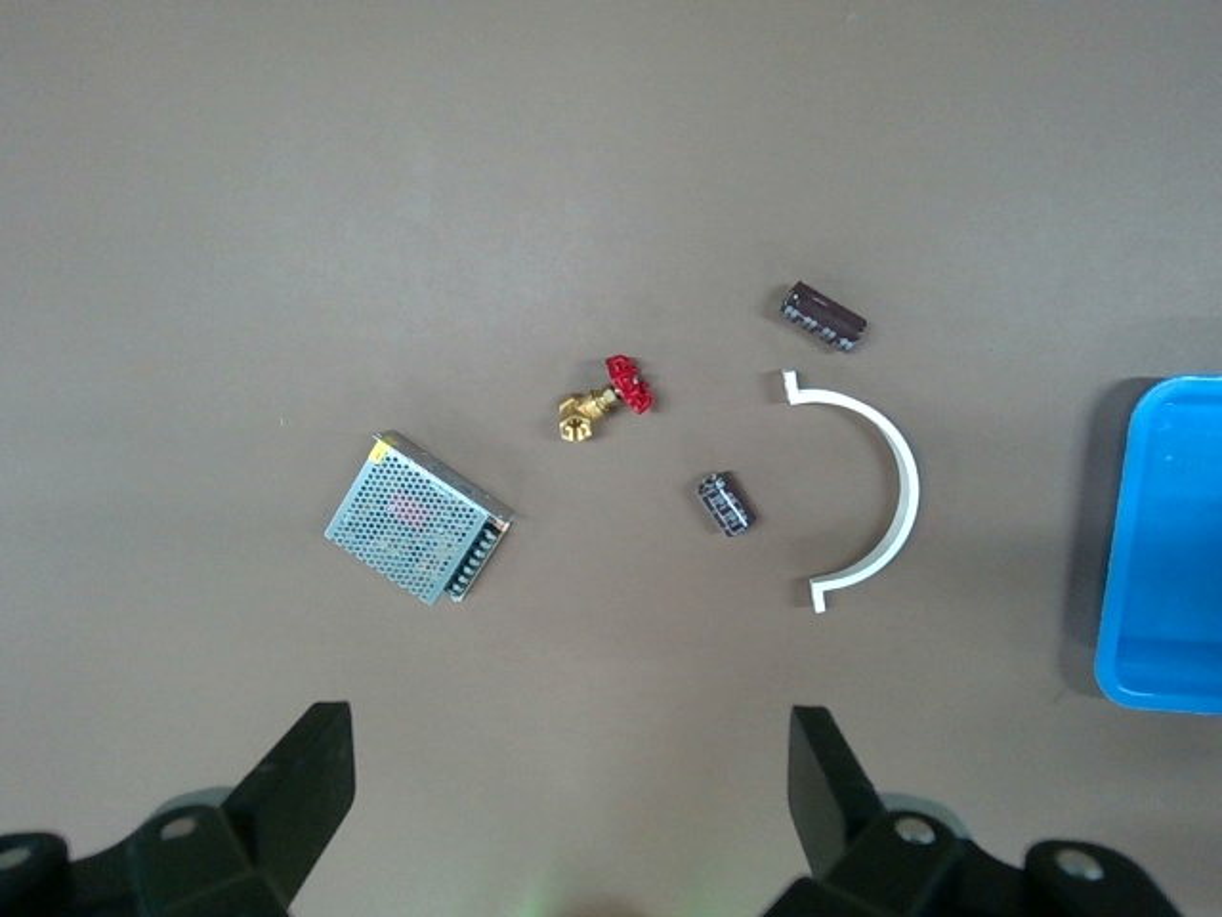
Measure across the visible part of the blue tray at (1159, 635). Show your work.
Real span ~ 25.6 cm
Edge pixels: (1158, 384), (1158, 709)
Apparent span = 709 - 384 = 325 px
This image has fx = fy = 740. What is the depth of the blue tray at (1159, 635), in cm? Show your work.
Distance from the camera = focal length * real span / apparent span = 740 * 25.6 / 325 = 58.3 cm
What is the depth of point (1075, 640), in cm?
60.8
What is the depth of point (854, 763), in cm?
12.6
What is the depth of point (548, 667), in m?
0.66
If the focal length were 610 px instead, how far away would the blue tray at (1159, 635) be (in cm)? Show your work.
Distance from the camera = focal length * real span / apparent span = 610 * 25.6 / 325 = 48.0 cm
